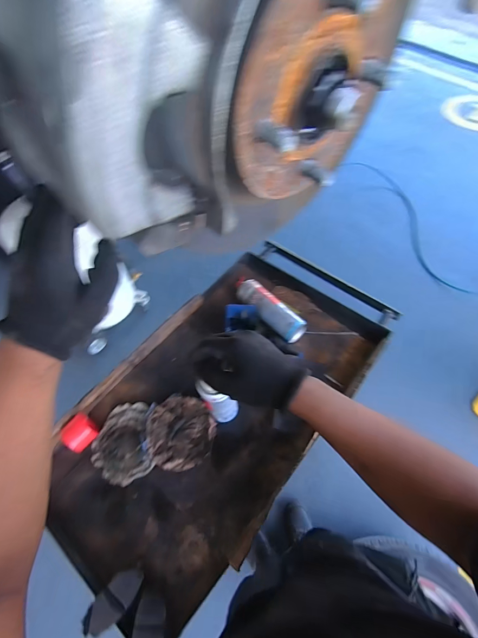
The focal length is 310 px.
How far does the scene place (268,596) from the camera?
476mm

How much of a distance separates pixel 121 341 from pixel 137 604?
1.286 m

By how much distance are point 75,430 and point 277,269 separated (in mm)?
670

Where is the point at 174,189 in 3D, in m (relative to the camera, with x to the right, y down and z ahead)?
(-0.035, -0.070, 0.170)

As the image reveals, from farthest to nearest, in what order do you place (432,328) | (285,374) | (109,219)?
(432,328) → (285,374) → (109,219)

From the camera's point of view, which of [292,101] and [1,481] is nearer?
[292,101]

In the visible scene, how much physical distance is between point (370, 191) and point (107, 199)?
237.7 centimetres

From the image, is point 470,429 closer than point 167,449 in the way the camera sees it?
No

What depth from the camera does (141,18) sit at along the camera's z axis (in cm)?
11.6

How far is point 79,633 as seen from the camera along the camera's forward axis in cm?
45.7

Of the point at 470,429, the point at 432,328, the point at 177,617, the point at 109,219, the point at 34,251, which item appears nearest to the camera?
the point at 109,219

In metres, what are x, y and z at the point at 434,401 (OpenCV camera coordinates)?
(1.050, 0.450, 1.624)

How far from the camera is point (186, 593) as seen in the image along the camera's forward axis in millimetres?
516

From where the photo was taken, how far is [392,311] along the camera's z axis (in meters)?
0.804

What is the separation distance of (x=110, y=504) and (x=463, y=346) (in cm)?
181.6

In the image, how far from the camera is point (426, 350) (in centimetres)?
179.6

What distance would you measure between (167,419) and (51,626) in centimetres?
36.9

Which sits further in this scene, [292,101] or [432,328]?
[432,328]

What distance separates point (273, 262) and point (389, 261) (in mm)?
1530

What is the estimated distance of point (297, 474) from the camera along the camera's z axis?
1.265 m

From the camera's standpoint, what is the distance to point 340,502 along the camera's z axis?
1.141m

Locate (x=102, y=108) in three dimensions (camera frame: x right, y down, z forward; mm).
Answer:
(-55, -84, 127)

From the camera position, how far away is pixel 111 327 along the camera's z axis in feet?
5.289
